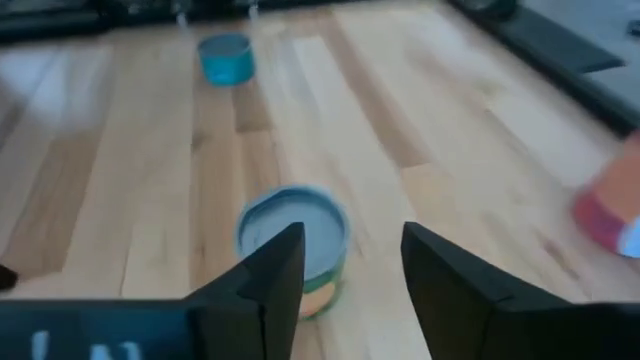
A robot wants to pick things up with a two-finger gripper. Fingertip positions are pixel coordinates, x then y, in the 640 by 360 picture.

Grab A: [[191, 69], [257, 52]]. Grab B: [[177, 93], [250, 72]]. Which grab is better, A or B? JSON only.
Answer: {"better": "A", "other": "finger_hits_object"}

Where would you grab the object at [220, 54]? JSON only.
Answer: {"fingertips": [[194, 71], [262, 59]]}

